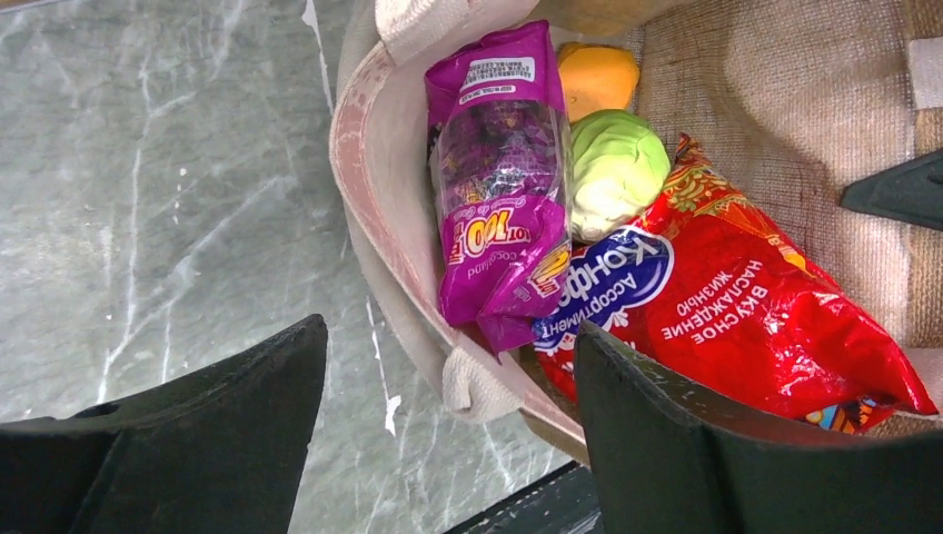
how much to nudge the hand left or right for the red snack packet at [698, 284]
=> Right: 13.8 cm
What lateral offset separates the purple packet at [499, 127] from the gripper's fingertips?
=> Right: 1.9 cm
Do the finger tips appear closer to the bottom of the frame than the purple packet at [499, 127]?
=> Yes
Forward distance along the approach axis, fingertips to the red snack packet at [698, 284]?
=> 8.9 cm
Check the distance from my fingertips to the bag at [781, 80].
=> 26.2 cm
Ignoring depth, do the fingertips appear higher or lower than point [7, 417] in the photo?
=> Higher
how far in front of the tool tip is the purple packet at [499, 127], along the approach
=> 11.7 cm
